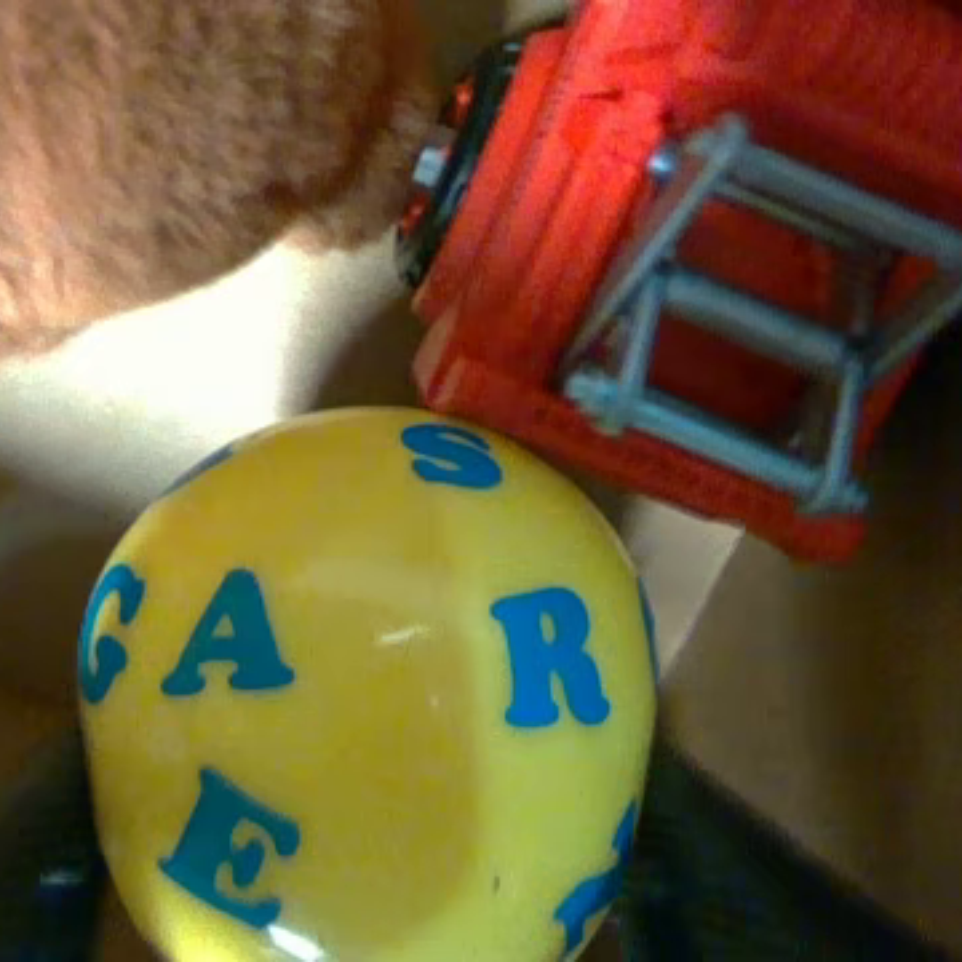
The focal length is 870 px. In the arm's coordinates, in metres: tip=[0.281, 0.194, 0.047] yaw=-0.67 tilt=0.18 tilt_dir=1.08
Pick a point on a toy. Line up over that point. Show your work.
Toy: pixel (370, 626)
Going straight down, the gripper lands at: (351, 795)
Error right in the image ≈ 0.002 m
Error up in the image ≈ 0.027 m
Image right, in the arm's axes = (cos(yaw), sin(yaw)) = (cos(-0.67), sin(-0.67)) = (0.784, -0.621)
Image up, in the arm's axes = (-sin(yaw), cos(yaw)) = (0.621, 0.784)
Move = error right × image right + error up × image up = 0.002 × (0.784, -0.621) + 0.027 × (0.621, 0.784) = (0.018, 0.020) m
Target = tip + move = (0.281, 0.194) + (0.018, 0.020) = (0.299, 0.214) m
Length of the move = √(0.018² + 0.020²) = 0.027 m
Lined up already (within 0.02 m)? 0.027 ≥ 0.02, so no
